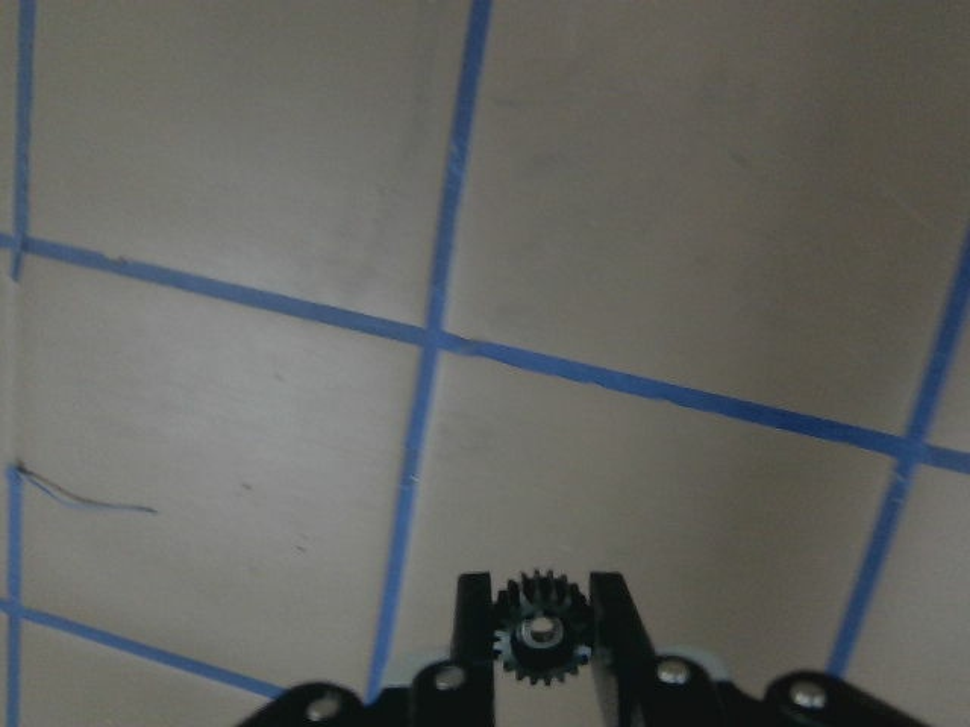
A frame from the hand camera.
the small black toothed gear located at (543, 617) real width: 0.7 inches
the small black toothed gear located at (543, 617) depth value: 5.6 inches
